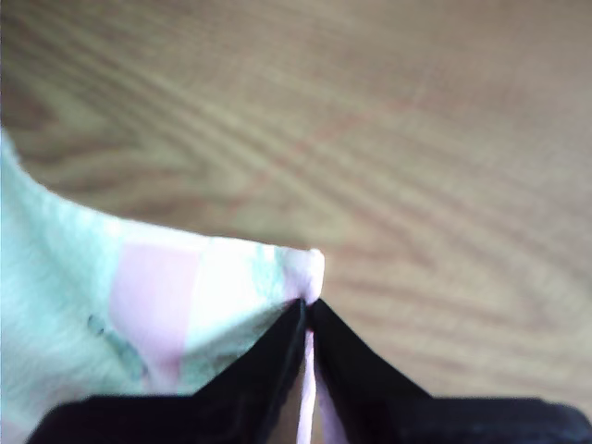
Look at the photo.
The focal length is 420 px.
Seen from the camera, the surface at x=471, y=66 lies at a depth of 4.5 inches.
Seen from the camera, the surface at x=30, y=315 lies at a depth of 6.1 inches.
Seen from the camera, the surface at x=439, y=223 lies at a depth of 4.8 inches.
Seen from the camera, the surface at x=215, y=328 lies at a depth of 5.3 inches.
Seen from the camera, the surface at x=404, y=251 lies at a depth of 4.9 inches.
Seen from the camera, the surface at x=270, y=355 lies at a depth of 3.7 inches.
